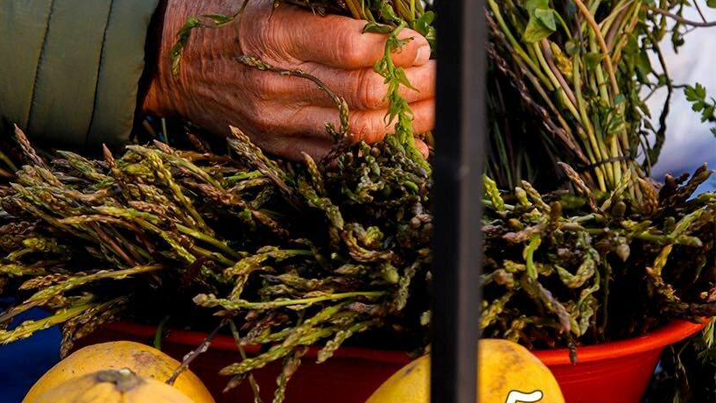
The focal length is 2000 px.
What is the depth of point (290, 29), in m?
0.891
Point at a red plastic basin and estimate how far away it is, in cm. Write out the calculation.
Location: (374, 369)
Endpoints: (90, 340), (700, 326)
Size in the image = √((700 - 90)² + (340 - 326)²) = 610 px
Physical size ≈ 25.3 cm
Distance from the camera = focal length · physical size / size in the image = 2000 · 25.3 / 610 = 83.0 cm
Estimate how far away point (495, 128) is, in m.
0.940
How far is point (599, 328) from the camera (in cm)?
83.8
